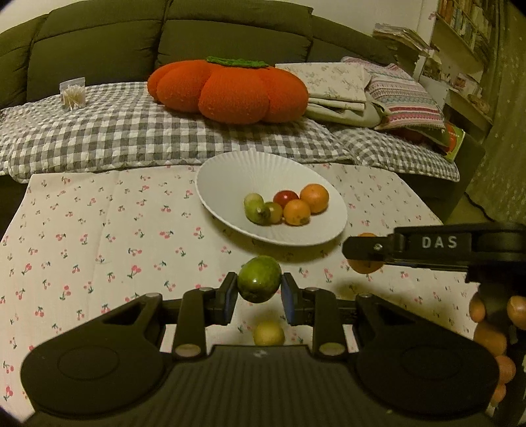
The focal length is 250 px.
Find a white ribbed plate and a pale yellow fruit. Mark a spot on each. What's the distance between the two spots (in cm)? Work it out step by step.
White ribbed plate: pixel (230, 176), depth ≈ 35.6 cm
Pale yellow fruit: pixel (268, 333), depth ≈ 19.4 cm
Offset across the image ≈ 16.9 cm
Depth offset = 35.6 − 19.4 = 16.2 cm
Distance = √(offset across the image² + depth offset²) = √(16.9² + 16.2²) = 23.4 cm
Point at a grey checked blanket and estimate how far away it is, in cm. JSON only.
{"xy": [132, 131], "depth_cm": 36.8}
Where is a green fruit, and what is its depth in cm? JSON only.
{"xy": [258, 278], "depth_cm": 13.9}
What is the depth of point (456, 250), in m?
0.09
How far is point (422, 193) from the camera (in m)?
0.69
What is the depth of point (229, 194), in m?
0.34
